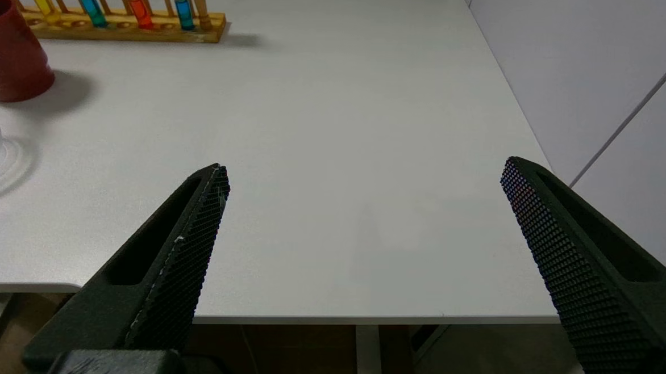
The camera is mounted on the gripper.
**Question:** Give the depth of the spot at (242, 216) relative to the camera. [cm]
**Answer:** 33.1 centimetres

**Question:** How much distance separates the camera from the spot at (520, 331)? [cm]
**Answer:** 37.4 centimetres

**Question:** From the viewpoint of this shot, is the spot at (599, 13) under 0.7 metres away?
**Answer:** Yes

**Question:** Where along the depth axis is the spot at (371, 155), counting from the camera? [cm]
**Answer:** 38.8 centimetres

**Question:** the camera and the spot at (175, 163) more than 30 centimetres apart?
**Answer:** Yes

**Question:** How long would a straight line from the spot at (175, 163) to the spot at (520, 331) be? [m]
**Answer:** 0.389 metres

